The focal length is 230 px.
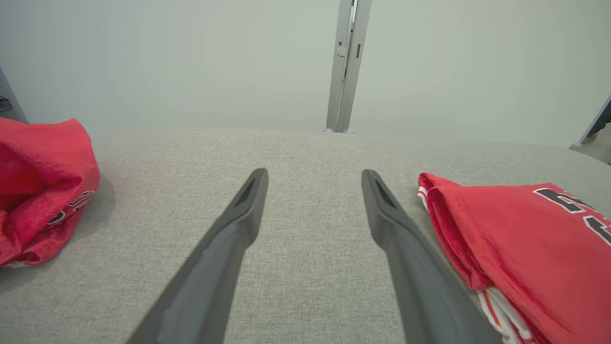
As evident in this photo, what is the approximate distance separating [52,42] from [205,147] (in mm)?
672

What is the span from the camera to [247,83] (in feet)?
2.291

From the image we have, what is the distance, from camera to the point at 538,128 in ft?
2.703

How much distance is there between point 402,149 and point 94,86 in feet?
2.866

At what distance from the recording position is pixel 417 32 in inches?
25.29

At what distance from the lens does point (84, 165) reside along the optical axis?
213 mm

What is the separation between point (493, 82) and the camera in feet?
2.380

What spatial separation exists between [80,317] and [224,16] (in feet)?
2.203

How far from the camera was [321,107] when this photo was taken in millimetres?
752

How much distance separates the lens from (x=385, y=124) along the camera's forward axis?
79.2 cm

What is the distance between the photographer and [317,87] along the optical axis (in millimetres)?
715

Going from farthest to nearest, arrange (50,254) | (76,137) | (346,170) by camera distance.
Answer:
(346,170) > (76,137) > (50,254)

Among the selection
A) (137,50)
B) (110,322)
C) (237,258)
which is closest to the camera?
(237,258)

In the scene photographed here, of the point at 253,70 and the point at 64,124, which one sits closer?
the point at 64,124

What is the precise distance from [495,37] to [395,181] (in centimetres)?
67.5

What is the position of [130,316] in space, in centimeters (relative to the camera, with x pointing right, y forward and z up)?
(-13.1, 16.7, -11.4)

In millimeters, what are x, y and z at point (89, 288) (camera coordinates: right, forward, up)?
(-176, 180, -102)

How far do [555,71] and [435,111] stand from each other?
403mm

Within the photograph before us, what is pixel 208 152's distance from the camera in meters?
0.360

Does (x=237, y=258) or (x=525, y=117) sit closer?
(x=237, y=258)

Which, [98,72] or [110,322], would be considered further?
[98,72]

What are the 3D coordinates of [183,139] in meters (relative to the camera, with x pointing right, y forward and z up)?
(-0.210, 0.399, 0.043)

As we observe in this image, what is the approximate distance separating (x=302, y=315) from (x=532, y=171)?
1.455 ft
